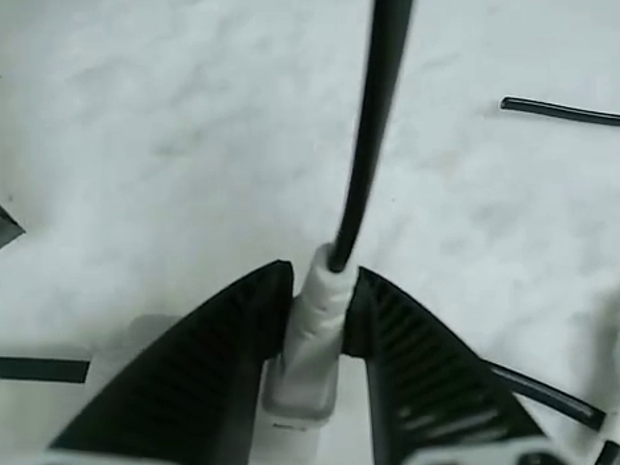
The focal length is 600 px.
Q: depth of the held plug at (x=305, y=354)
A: 0.126 metres
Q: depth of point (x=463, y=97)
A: 0.194 metres
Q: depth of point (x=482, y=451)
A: 0.081 metres
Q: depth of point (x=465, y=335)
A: 0.156 metres
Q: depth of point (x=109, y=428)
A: 0.087 metres
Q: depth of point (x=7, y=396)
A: 0.144 metres
